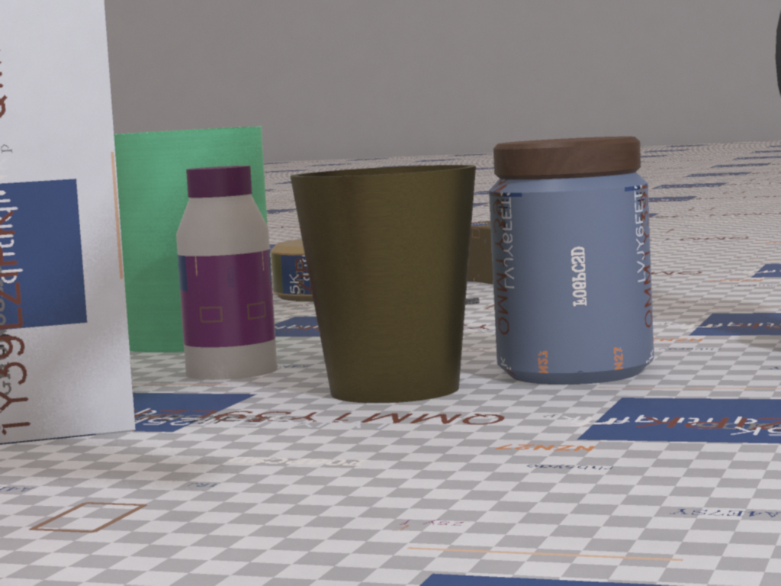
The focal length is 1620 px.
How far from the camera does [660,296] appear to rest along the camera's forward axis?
0.96 m

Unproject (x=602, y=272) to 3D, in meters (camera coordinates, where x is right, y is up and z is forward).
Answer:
(0.088, 0.009, 0.672)

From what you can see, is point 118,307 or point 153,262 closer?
point 118,307

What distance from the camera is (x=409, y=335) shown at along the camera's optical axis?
0.66 meters

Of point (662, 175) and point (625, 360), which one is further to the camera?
point (662, 175)

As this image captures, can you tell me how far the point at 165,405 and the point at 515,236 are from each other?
6.46 inches

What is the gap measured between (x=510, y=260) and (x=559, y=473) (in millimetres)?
176

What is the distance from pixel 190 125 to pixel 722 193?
2.32 m

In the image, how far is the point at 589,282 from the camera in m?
0.67

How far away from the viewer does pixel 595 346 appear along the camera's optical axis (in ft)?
2.21

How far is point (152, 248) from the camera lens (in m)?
0.83

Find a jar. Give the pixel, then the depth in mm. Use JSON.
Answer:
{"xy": [571, 260], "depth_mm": 671}

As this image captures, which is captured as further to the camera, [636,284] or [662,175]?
[662,175]

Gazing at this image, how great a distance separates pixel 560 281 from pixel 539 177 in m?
0.04

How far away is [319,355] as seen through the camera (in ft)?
2.63

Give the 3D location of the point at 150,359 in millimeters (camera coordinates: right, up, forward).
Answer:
(-121, -33, 821)

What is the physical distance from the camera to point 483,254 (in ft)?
3.53

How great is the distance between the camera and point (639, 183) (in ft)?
2.24
